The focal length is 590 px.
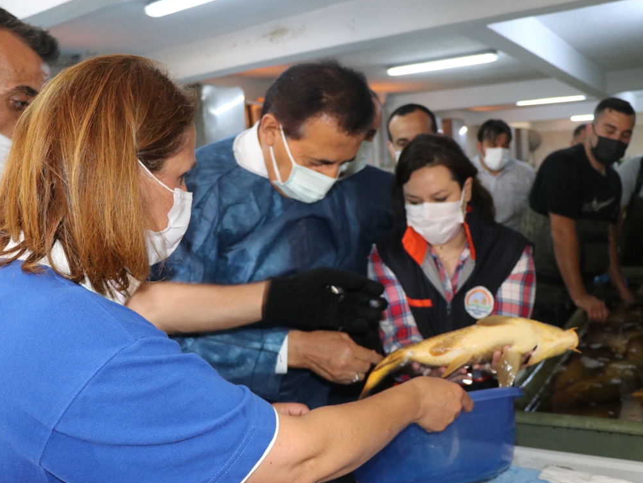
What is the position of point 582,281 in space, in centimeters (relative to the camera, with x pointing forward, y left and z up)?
(393, -173, -26)

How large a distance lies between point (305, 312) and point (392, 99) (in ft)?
34.0

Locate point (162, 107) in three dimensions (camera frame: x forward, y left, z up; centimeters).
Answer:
(100, 27, 22)

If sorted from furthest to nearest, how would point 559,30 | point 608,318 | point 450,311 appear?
1. point 559,30
2. point 608,318
3. point 450,311

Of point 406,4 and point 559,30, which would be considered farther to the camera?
point 559,30

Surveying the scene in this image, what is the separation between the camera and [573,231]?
149 inches

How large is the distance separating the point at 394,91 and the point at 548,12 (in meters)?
7.09

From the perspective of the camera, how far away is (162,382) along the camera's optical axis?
0.81m

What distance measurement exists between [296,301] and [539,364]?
143cm

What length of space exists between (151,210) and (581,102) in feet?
43.3

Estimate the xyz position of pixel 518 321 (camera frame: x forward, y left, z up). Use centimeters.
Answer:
(180, -60, -24)

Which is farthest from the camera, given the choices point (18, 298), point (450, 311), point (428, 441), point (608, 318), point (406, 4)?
point (406, 4)

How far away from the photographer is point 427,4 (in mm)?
4563

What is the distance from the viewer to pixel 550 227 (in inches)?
166

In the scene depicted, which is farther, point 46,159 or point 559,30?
point 559,30

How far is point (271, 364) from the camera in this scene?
74.1 inches

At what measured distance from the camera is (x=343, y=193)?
2.23 m

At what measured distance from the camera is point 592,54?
23.9 ft

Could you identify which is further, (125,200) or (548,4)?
(548,4)

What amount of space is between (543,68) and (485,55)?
49.7 inches

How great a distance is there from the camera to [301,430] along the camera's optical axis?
91cm

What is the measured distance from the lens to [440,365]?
1817 mm

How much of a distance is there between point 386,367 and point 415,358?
0.31ft
